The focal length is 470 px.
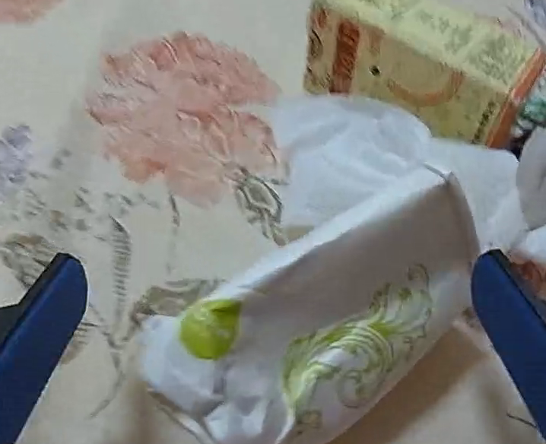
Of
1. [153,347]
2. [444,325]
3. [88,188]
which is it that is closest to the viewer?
[153,347]

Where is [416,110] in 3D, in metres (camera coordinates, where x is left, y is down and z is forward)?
(-0.062, -0.046, 0.191)

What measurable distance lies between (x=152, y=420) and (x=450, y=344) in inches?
3.89

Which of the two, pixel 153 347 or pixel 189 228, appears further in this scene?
pixel 189 228

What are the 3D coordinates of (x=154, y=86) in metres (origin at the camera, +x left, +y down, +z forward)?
(0.059, -0.065, 0.219)

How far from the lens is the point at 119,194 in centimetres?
17.9

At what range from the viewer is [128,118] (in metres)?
0.204

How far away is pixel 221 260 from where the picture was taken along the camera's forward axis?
0.166m

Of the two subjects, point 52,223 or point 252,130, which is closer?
point 52,223

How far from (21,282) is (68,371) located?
0.039 metres

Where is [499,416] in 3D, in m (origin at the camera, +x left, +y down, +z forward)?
(-0.073, 0.068, 0.134)

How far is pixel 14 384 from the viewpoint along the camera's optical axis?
78mm

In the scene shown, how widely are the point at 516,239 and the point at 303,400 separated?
75 millimetres

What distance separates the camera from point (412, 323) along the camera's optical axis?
0.118 m

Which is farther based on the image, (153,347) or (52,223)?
(52,223)

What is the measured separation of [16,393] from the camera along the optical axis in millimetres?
78

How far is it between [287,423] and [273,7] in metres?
0.243

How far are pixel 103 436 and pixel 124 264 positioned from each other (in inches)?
2.44

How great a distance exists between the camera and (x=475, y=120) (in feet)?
0.562

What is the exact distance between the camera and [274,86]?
223 mm

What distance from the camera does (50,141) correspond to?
0.634 feet

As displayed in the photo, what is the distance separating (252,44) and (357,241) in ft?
0.566

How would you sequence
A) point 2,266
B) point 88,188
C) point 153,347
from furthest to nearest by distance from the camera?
point 88,188 → point 2,266 → point 153,347
